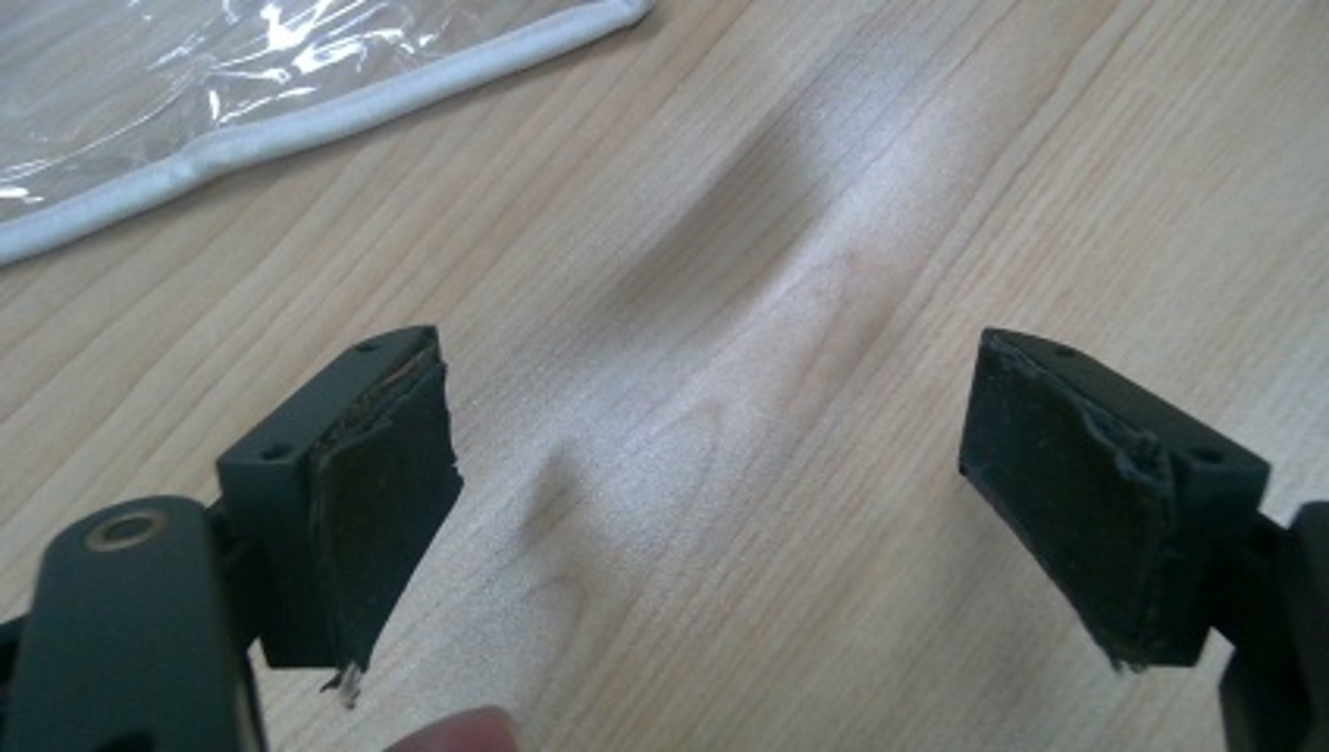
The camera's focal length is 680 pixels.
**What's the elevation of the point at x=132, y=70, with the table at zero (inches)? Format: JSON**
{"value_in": 0.0}

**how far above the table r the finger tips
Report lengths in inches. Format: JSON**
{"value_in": 0.6}

